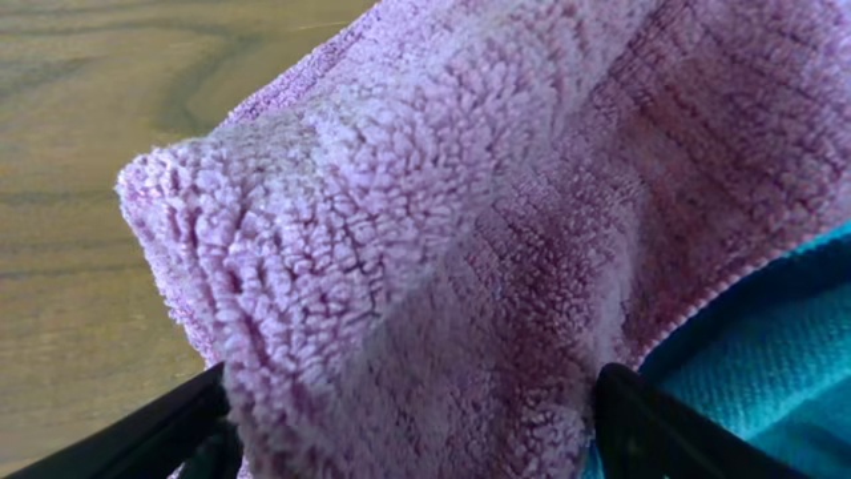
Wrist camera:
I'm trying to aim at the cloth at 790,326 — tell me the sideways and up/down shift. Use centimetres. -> right: 8.3; up: 1.3
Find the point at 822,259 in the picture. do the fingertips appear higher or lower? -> lower
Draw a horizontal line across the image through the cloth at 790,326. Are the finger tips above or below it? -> below
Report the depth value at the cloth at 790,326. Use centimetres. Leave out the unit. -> 9.6
